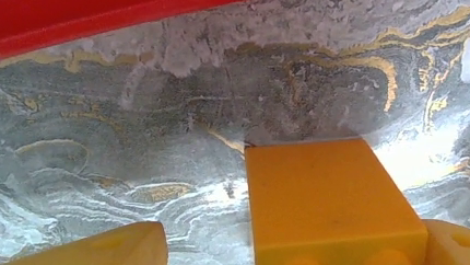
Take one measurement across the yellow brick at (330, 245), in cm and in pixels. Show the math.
Physical span ≈ 3.2 cm
Edge pixels: (255, 251), (426, 238)
Span in pixels = √((426 − 255)² + (251 − 238)²) = 171 px
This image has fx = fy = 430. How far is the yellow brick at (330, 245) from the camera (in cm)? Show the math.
Depth = focal length × physical span ÷ span in pixels = 430 × 3.2 ÷ 171 = 8.0 cm
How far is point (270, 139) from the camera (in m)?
0.110
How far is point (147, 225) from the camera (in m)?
0.086
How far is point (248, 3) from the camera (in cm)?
9.8
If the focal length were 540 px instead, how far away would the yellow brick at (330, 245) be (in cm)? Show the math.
Depth = focal length × physical span ÷ span in pixels = 540 × 3.2 ÷ 171 = 10.1 cm
